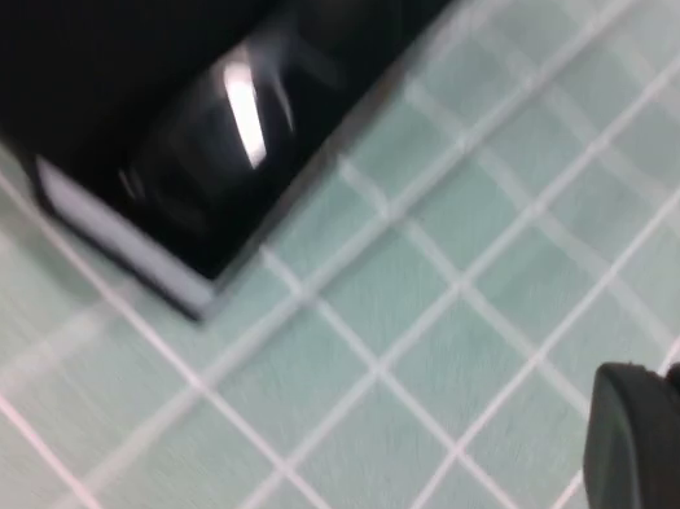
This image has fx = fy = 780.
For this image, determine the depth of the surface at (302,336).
approx. 268 millimeters
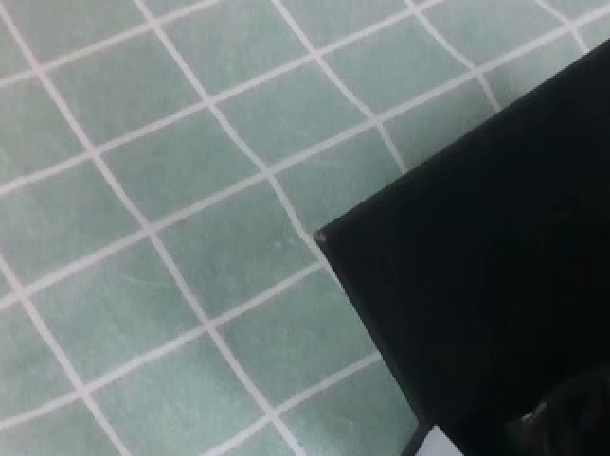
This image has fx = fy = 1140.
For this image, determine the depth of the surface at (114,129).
approx. 421 millimeters
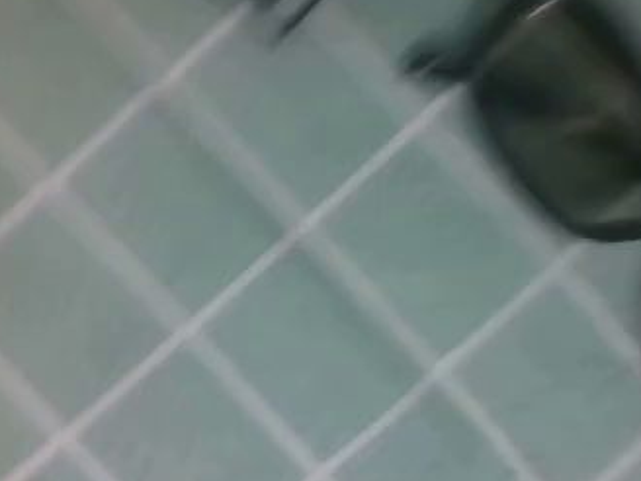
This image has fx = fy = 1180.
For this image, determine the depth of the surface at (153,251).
approx. 295 millimeters
